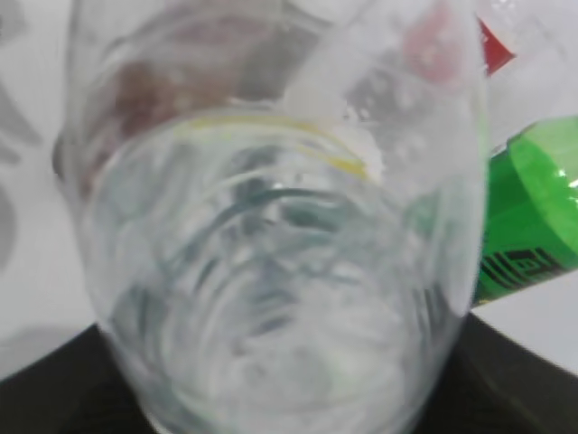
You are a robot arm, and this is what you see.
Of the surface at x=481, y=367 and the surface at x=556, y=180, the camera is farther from the surface at x=556, y=180.
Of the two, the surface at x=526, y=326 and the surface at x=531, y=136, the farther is the surface at x=526, y=326.
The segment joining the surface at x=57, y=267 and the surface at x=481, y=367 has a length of 17.8cm.
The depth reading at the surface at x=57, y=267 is 19.2cm.
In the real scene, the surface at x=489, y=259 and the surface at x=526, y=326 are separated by 20.2cm, point to point.
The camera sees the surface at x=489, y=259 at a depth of 18.1cm.
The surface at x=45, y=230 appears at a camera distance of 19.6cm.
